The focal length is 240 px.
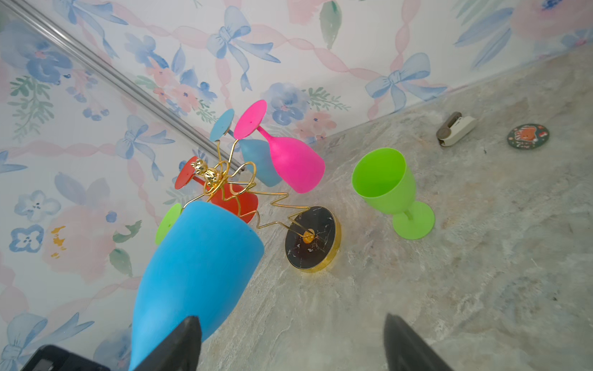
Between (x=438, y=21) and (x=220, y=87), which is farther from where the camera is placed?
(x=220, y=87)

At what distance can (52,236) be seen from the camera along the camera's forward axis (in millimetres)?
577

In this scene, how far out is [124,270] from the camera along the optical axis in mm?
682

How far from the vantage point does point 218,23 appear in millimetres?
562

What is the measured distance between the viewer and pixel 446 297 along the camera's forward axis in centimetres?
37.7

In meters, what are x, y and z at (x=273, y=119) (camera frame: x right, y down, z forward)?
(-0.076, -0.197, 0.776)

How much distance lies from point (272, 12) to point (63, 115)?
24.16 inches

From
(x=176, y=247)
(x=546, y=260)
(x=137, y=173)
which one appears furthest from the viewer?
(x=137, y=173)

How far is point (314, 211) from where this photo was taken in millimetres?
611

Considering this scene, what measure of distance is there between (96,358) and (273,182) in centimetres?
64.1

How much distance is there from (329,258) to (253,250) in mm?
370

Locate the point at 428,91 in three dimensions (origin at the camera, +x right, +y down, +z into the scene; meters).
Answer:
(0.311, -0.208, 0.580)

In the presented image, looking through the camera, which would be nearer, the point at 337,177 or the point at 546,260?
the point at 546,260

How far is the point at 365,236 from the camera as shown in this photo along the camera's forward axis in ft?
1.682

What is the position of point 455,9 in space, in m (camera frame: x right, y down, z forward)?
(0.285, -0.295, 0.444)

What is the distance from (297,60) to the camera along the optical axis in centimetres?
59.4

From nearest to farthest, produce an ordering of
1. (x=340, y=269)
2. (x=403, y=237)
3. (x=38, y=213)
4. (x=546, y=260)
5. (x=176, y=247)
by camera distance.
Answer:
(x=176, y=247)
(x=546, y=260)
(x=403, y=237)
(x=340, y=269)
(x=38, y=213)

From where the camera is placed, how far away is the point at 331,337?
45.6 centimetres

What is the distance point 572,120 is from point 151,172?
997 millimetres

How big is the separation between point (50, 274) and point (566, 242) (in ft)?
3.256

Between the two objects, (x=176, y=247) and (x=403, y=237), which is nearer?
(x=176, y=247)

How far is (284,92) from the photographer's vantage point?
68.0 cm

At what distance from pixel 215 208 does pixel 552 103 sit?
0.560 m
